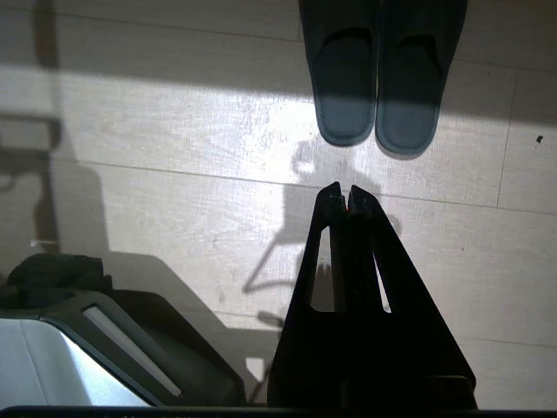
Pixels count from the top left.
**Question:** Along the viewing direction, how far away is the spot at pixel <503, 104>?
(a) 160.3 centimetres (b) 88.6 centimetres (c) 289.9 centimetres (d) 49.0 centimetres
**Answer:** d

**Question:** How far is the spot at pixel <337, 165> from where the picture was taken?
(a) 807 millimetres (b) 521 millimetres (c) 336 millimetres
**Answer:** b

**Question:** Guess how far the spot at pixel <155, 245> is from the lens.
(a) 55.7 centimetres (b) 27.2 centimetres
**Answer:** a

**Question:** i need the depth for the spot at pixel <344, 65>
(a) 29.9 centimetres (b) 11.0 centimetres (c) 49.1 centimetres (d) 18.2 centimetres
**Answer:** c

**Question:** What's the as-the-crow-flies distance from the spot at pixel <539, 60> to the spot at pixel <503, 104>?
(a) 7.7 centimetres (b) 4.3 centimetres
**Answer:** a

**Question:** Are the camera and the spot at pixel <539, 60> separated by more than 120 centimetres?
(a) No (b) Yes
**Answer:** a

